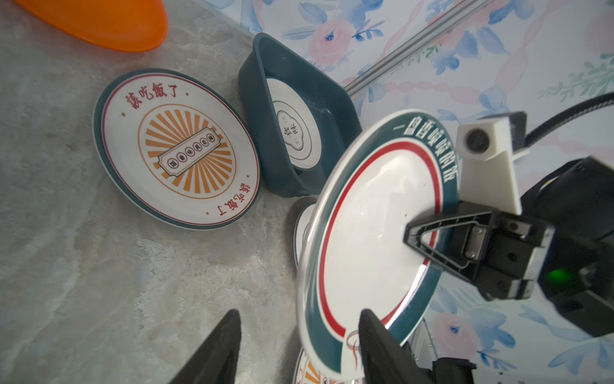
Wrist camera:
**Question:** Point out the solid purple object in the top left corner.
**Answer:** The object in the top left corner is orange, not purple.

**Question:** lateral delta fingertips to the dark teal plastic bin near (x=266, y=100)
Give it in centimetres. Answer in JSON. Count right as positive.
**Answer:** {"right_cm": -5}

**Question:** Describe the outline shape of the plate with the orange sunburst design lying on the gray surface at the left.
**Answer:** The plate is round.

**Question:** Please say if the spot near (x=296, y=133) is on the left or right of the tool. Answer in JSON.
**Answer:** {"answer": "left"}

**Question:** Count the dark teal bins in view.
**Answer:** There is one dark teal bin.

